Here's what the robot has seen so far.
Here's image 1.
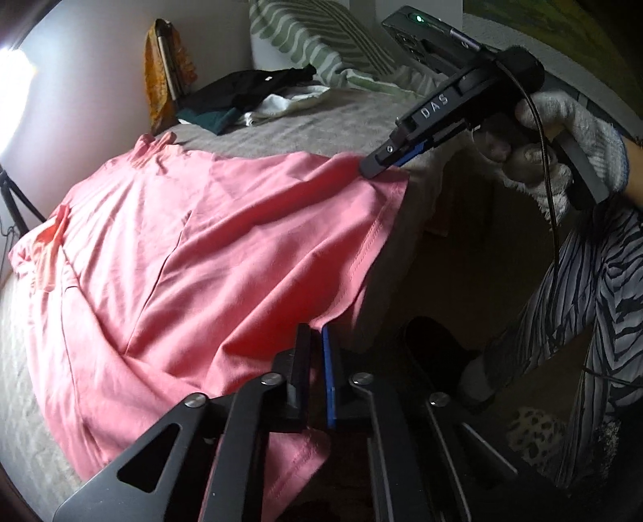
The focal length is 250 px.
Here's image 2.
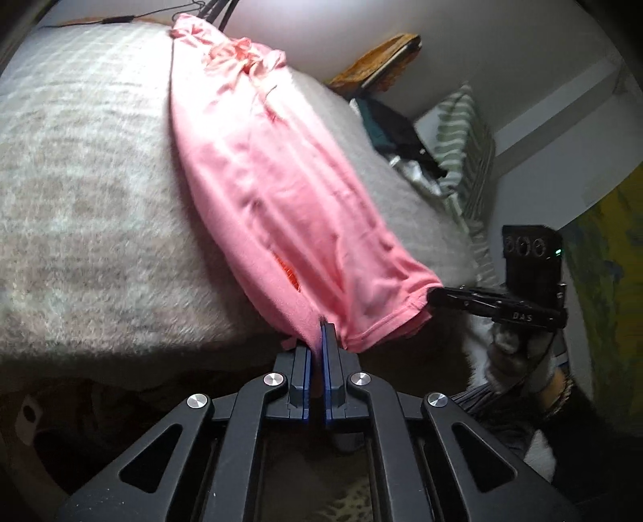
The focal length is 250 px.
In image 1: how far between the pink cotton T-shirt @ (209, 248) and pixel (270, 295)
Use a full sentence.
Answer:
The distance separating the pink cotton T-shirt @ (209, 248) and pixel (270, 295) is roughly 7.2 cm.
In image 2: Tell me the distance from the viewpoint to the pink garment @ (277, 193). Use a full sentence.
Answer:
The camera depth at the pink garment @ (277, 193) is 16.8 cm.
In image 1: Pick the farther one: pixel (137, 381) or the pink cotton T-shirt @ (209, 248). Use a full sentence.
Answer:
Given pixel (137, 381) and the pink cotton T-shirt @ (209, 248), the farther one from the lens is the pink cotton T-shirt @ (209, 248).
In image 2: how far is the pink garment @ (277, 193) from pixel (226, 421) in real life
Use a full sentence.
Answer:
The 3D distance between pixel (226, 421) and the pink garment @ (277, 193) comes to 14.7 cm.
